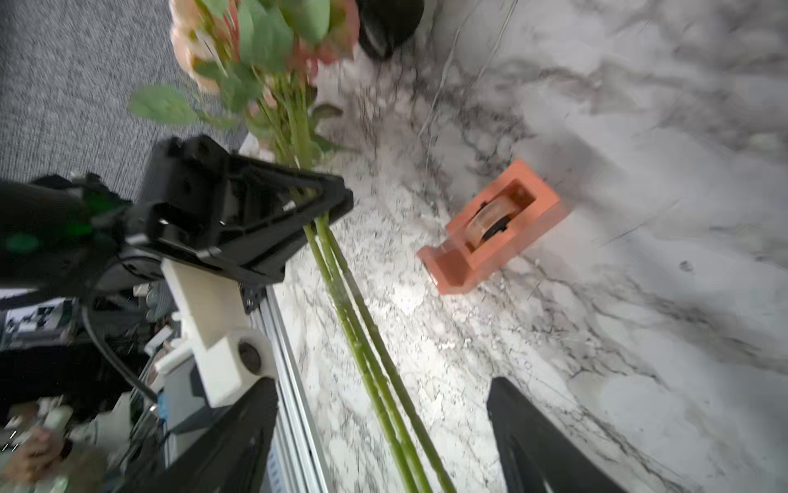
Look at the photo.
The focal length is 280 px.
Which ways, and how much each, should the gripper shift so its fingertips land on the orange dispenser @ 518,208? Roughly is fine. 4 in to the right, 0 in up, 6 in forward
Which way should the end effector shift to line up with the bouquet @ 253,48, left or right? left
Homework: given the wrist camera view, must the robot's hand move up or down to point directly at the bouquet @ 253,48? up
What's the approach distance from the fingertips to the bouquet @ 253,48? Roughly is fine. roughly 7 in
